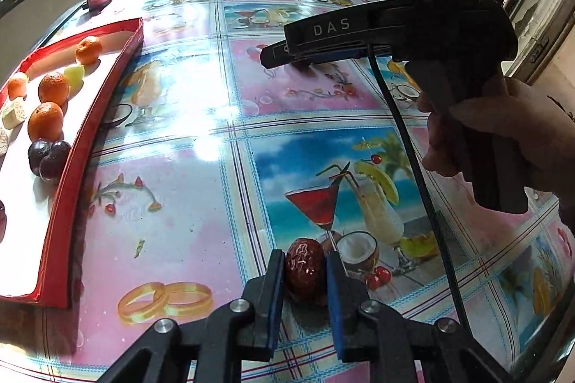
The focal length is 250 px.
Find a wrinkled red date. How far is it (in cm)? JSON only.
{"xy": [305, 268], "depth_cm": 11.4}
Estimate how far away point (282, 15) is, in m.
0.298
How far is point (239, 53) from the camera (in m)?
0.222
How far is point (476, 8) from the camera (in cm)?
7.1
